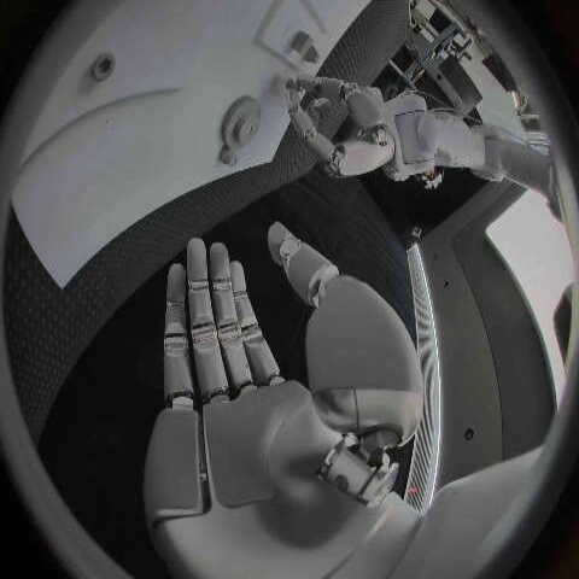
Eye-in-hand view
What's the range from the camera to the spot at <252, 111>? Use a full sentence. Looking through the camera, the spot at <252, 111> is about 15.1 centimeters away.
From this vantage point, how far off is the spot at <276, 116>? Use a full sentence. From the lens, the spot at <276, 116> is about 21.2 centimeters away.
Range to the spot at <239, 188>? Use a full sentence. The spot at <239, 188> is at a depth of 30.3 centimeters.
